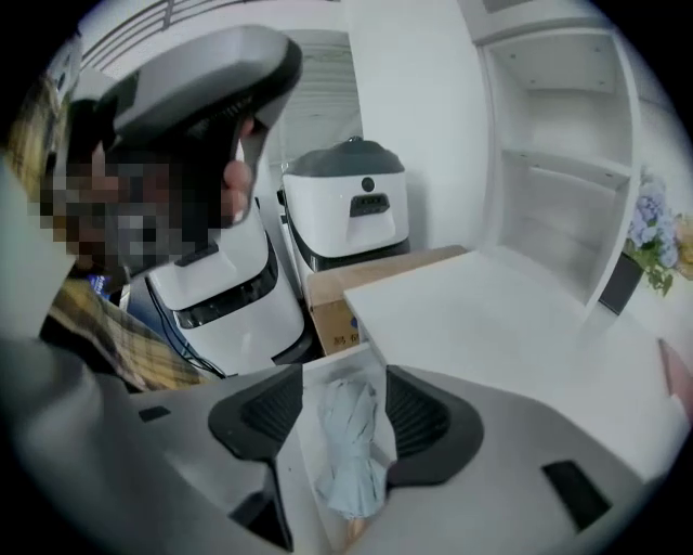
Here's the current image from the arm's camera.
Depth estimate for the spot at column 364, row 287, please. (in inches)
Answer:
10.8 inches.
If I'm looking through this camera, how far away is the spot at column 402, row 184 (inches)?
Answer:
23.4 inches.
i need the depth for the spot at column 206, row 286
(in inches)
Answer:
18.9 inches.
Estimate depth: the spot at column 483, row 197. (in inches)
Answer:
17.4 inches.
